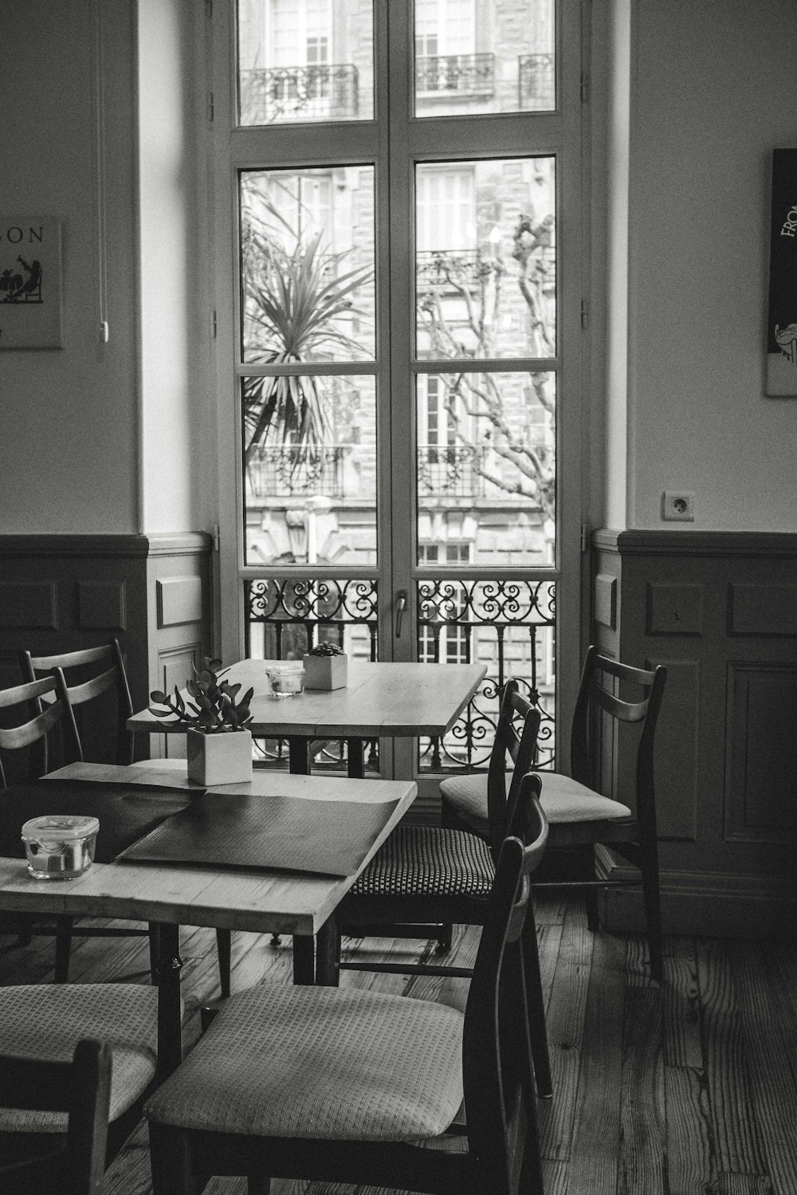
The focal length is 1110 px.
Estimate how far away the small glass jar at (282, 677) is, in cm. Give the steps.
Edges: (265, 674), (304, 674)
Actual span ≈ 10.2 cm
Apparent span = 304 - 265 = 39 px
Depth = focal length * actual span / apparent span = 1110 * 10.2 / 39 = 290.3 cm
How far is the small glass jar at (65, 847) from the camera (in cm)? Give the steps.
Edges: (21, 831), (98, 831)
Actual span ≈ 10.6 cm
Apparent span = 98 - 21 = 77 px
Depth = focal length * actual span / apparent span = 1110 * 10.6 / 77 = 152.8 cm
